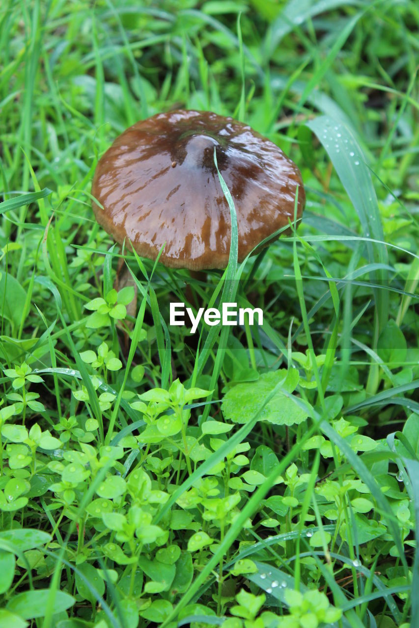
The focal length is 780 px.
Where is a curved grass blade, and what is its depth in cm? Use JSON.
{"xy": [357, 195], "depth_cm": 30.4}
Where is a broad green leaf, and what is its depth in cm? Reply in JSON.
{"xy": [257, 396], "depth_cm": 25.9}
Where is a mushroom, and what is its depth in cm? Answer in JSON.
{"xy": [190, 189], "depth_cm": 26.7}
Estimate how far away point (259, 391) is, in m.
0.26
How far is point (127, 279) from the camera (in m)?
0.31
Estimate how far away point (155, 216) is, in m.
0.26
